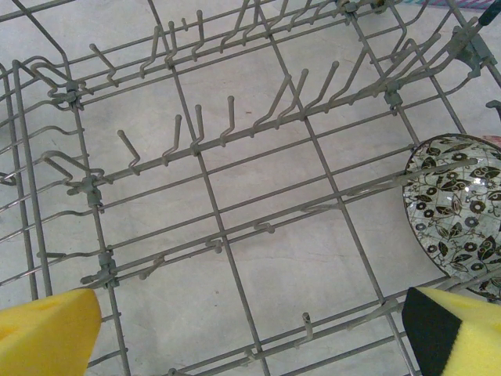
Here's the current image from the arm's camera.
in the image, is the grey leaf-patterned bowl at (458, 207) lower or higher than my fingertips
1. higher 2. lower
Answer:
1. higher
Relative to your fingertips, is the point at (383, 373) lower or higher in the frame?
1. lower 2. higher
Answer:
1. lower
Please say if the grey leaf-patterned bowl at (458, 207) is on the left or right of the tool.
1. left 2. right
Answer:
2. right
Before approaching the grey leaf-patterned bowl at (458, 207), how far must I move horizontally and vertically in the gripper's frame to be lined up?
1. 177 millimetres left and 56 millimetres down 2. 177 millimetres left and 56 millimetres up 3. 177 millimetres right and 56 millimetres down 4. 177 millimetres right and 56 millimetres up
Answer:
3. 177 millimetres right and 56 millimetres down
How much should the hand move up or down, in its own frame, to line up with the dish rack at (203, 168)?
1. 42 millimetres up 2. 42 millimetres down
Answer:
2. 42 millimetres down
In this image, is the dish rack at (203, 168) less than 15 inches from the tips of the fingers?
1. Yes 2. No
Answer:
1. Yes
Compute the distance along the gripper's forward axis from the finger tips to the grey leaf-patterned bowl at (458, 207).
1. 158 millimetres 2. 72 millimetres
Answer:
1. 158 millimetres
